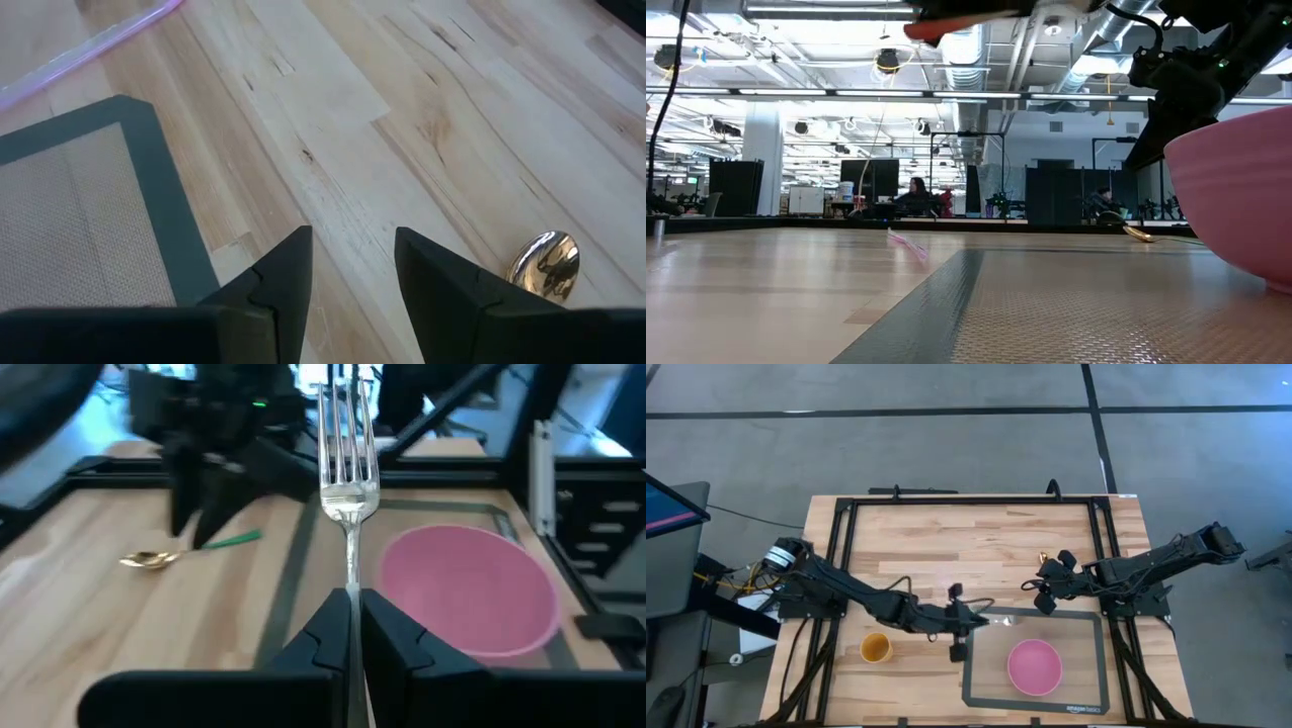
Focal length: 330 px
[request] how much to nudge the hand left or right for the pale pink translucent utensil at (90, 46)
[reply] left by 19.5 centimeters
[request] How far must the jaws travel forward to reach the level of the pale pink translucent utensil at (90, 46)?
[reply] 18.6 centimeters
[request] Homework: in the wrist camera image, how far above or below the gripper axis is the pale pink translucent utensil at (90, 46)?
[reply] up by 6.7 centimeters
